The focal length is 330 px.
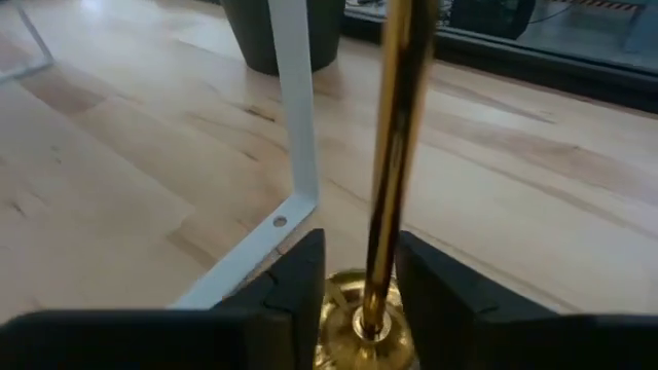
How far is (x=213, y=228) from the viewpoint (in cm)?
16.1

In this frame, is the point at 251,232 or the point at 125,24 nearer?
the point at 251,232

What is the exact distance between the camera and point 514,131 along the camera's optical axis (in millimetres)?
207

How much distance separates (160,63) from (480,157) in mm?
274

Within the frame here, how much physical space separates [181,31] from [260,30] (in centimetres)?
15.5

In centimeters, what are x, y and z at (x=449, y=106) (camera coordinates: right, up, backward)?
(8.2, 5.5, -23.0)

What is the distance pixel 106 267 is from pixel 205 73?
184 mm

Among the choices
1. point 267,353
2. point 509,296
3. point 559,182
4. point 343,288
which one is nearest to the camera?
point 267,353

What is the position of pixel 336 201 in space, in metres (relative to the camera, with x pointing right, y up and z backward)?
(0.003, -0.008, -0.171)

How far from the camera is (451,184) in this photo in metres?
0.177

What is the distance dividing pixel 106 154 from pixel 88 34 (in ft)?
0.752

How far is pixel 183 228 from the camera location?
0.162m

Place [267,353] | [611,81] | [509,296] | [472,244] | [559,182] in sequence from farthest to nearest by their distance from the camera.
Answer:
1. [611,81]
2. [559,182]
3. [472,244]
4. [509,296]
5. [267,353]

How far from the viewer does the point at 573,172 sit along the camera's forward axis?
0.181 metres

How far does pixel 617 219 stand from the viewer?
0.517 feet

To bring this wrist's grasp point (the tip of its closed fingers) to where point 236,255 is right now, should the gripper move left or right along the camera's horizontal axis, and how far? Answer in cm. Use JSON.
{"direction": "left", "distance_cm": 5.2}

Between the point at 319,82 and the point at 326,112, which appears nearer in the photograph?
the point at 326,112

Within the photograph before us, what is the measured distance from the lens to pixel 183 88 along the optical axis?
26.1 cm

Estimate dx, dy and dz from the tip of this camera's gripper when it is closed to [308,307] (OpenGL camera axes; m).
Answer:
(-0.015, -0.008, 0.037)

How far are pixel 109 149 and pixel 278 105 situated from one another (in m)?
0.112

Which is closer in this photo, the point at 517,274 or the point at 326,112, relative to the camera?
the point at 517,274

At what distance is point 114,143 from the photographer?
214mm

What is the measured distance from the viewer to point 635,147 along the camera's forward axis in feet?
0.635

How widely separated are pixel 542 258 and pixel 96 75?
1.136ft

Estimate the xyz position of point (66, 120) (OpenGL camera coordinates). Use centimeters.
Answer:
(-18.7, 4.7, -23.5)

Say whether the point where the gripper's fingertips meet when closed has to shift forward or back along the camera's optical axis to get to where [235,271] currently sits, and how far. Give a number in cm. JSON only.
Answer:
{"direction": "forward", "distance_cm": 3.4}

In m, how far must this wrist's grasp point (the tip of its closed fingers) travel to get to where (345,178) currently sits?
0.077
